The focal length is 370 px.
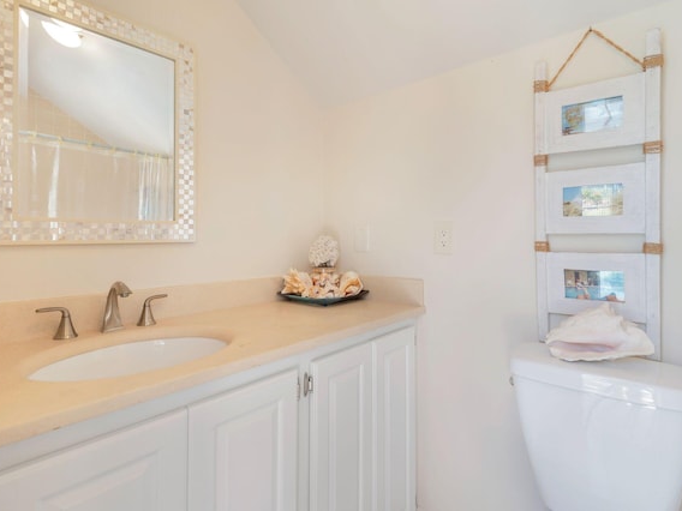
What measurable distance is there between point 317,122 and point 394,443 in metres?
1.46

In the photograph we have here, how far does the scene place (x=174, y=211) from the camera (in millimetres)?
1302

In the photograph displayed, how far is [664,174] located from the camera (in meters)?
1.01

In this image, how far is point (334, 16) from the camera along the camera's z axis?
4.66 feet

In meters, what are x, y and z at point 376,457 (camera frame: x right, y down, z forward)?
(0.12, 0.69, 1.26)

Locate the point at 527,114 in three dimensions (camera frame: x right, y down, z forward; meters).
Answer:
(0.63, -0.48, 1.24)

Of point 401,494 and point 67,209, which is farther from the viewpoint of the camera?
point 401,494

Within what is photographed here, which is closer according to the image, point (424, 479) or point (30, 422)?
point (30, 422)

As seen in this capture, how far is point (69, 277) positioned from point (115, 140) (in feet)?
1.44

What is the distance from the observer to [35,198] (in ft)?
3.36

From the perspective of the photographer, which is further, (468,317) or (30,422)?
(468,317)

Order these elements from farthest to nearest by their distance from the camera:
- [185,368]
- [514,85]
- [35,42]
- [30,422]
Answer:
[514,85] → [35,42] → [185,368] → [30,422]

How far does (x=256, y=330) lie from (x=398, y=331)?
540mm

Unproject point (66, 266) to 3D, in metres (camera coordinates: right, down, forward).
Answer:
(-0.79, 0.03, 1.08)

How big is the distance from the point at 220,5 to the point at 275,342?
1317 millimetres

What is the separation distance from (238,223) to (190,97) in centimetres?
48

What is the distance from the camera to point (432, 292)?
1.48 metres

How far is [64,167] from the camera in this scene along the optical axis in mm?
1075

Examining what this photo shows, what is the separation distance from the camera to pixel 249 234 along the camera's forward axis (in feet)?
5.07

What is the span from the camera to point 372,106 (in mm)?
1660

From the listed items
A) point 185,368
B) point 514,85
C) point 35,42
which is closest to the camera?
point 185,368

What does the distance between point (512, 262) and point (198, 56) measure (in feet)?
4.43

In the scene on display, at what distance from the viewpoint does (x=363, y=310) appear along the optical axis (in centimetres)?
142
